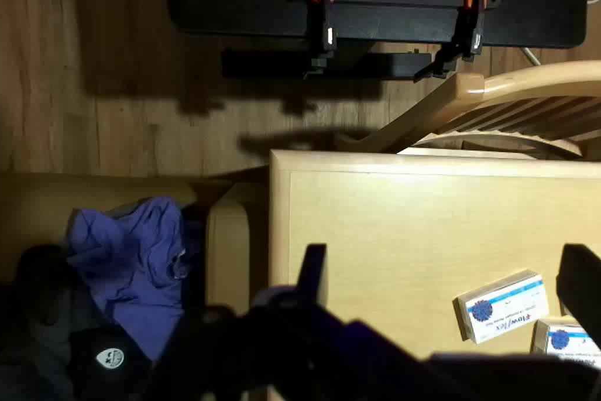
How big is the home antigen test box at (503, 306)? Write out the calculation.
Actual size ≈ 12.7 cm
Opposite edges: (463, 322), (545, 290)
Apparent size = √((545 - 463)² + (322 - 290)²) = 88 px
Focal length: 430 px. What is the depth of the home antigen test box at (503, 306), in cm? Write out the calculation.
Depth = focal length × actual size / apparent size = 430 × 12.7 / 88 = 62.1 cm
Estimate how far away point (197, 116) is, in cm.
119.6
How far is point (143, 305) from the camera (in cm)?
67.0
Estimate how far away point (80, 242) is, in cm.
69.6
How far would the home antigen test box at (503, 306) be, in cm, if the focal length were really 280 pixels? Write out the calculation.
Depth = focal length × actual size / apparent size = 280 × 12.7 / 88 = 40.4 cm
